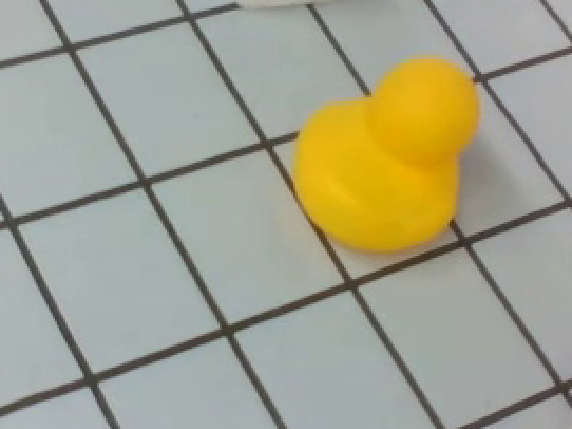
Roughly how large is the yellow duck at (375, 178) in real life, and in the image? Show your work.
Physical size ≈ 5.3 cm
Edges: (357, 248), (406, 62)
Size in the image = √((406 - 357)² + (248 - 62)²) = 192 px
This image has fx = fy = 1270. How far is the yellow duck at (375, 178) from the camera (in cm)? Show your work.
Distance from the camera = focal length × physical size / size in the image = 1270 × 5.3 / 192 = 35.1 cm
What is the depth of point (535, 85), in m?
0.42
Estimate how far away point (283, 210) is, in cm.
37.3
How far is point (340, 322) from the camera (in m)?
0.36
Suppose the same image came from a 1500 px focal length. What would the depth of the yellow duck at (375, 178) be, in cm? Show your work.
Distance from the camera = focal length × physical size / size in the image = 1500 × 5.3 / 192 = 41.4 cm
